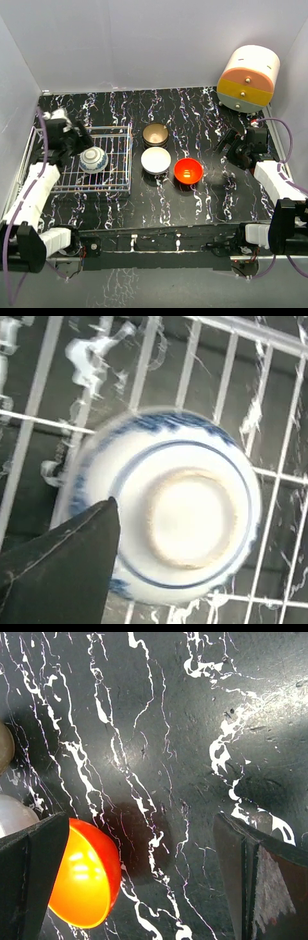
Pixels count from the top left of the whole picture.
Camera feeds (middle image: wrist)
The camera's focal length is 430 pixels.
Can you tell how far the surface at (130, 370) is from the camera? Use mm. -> 298 millimetres
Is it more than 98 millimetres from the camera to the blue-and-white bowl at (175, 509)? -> yes
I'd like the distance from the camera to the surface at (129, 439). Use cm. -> 22.0 centimetres
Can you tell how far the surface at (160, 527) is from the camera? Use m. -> 0.201 metres
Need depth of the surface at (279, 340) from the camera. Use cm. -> 26.8 centimetres
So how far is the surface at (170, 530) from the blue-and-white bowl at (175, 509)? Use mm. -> 10 millimetres
